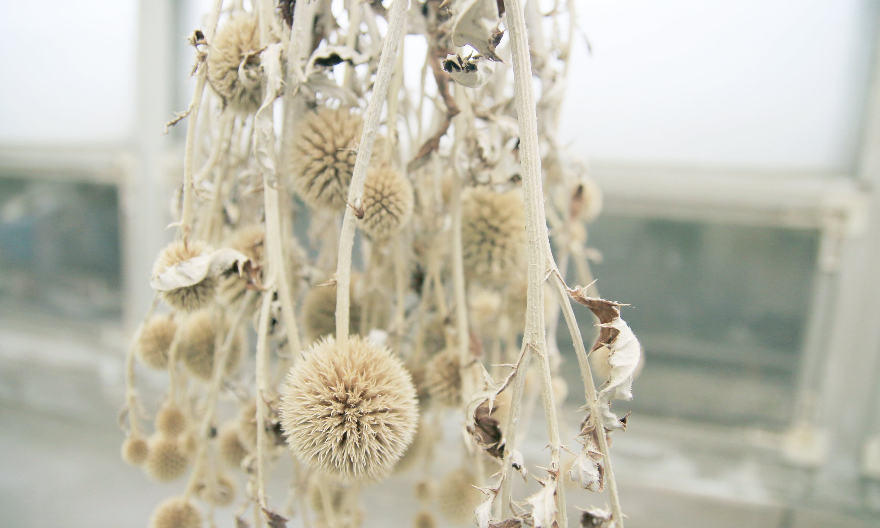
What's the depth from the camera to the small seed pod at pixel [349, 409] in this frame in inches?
About 6.5 inches.
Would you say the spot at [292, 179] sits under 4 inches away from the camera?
No.
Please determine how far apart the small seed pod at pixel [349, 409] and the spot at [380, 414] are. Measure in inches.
About 0.4 inches.
